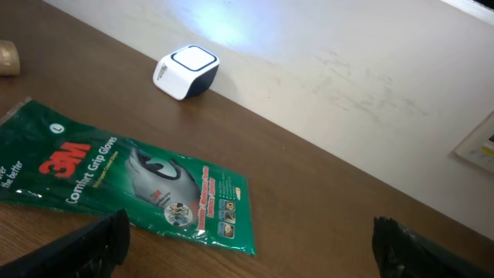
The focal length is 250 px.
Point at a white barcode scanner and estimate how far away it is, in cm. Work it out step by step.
Position in the image: (186, 69)
Endpoints: (163, 58), (209, 85)
Size in pixels = sqrt((209 - 163)**2 + (85 - 58)**2) = 53 px
Actual size ~ 11.7 cm
Depth = focal length * actual size / size in pixels = 250 * 11.7 / 53 = 55.2 cm
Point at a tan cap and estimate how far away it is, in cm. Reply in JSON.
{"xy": [11, 65], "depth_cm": 35.0}
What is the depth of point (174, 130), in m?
0.432
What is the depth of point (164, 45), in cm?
63.6
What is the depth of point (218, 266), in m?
0.261
